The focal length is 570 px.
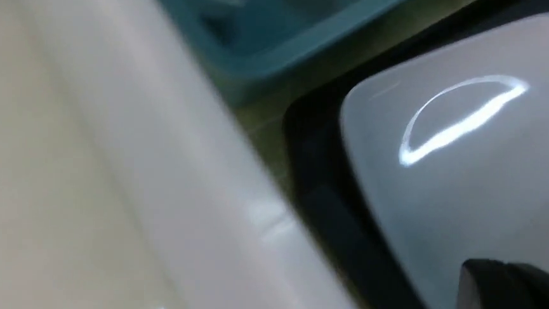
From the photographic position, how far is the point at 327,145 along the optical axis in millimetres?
406

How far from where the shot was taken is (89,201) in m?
0.367

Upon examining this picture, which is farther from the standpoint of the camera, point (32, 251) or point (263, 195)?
point (32, 251)

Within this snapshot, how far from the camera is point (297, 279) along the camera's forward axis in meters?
0.218

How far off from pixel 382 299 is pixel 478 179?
0.123 metres

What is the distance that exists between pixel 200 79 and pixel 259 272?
0.289 feet

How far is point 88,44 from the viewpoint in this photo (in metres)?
0.311

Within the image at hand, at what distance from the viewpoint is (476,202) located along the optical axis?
0.402 m

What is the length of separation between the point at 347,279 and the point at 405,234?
0.176 ft

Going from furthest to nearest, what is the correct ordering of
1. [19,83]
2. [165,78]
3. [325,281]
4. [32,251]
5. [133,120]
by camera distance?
1. [19,83]
2. [32,251]
3. [133,120]
4. [165,78]
5. [325,281]

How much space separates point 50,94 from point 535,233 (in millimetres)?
348

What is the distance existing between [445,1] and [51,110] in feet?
1.080

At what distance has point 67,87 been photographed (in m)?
0.400

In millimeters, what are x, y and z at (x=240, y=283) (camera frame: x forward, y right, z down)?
(252, -15, 56)

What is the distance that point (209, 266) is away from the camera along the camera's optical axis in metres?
0.280

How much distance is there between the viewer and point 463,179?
1.339ft

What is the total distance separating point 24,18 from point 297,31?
0.664 feet

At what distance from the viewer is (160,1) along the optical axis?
1.130 feet

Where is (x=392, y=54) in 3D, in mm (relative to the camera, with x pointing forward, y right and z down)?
(450, 93, -79)

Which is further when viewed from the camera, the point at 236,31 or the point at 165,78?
the point at 236,31

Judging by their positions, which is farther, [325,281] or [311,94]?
[311,94]

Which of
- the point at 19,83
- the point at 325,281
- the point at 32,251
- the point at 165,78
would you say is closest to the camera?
the point at 325,281

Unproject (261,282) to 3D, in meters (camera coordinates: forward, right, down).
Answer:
(0.231, -0.005, 0.051)
